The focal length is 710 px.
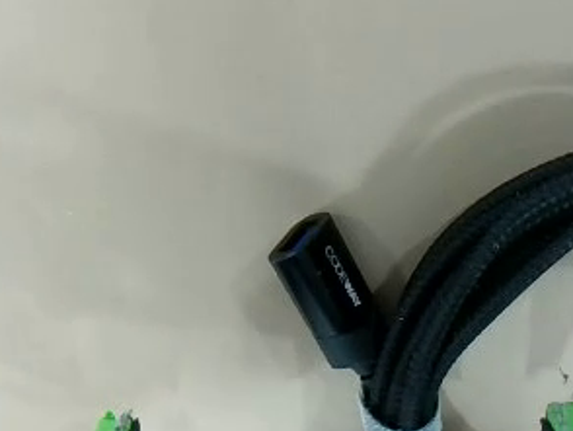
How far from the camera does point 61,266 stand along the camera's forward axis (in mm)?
160

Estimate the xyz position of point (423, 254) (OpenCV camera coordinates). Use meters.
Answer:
(0.030, 0.008, 0.152)

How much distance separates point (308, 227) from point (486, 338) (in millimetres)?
51

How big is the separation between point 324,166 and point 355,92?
0.056 feet

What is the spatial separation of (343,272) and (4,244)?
0.263 feet

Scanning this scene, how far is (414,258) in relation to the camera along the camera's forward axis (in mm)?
153

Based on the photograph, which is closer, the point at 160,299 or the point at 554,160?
the point at 554,160

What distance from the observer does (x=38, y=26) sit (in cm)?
14.1

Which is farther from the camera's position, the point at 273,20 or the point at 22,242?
the point at 22,242

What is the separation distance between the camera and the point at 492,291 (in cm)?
13.4

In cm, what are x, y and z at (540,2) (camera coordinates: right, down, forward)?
(5.1, -4.4, 13.3)

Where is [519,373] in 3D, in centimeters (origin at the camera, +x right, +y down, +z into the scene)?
(5.6, 3.8, 16.1)

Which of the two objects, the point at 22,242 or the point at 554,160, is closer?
the point at 554,160

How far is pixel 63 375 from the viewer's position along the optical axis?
0.558 ft

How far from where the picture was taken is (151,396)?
17.0 centimetres

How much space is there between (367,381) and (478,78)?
7.0 centimetres

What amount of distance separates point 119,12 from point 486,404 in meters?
0.12

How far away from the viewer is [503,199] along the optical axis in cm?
13.4

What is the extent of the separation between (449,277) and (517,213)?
0.02 metres

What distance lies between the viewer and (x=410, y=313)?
0.473 ft

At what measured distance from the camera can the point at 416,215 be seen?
150mm
